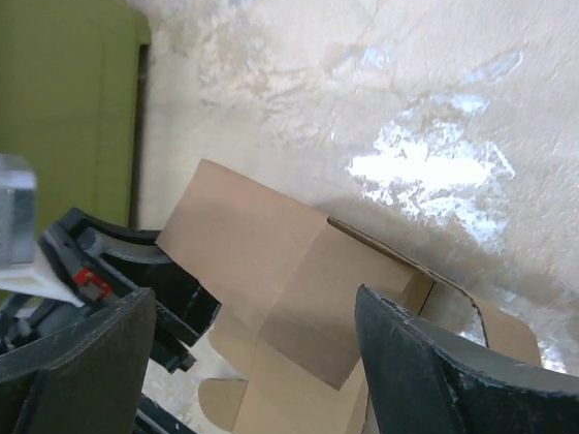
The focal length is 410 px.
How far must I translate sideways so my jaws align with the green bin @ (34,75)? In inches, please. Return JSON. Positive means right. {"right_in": -7.6}
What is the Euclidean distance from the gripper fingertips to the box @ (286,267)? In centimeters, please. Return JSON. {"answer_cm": 3.2}
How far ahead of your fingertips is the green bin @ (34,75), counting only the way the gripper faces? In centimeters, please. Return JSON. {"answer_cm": 25.8}
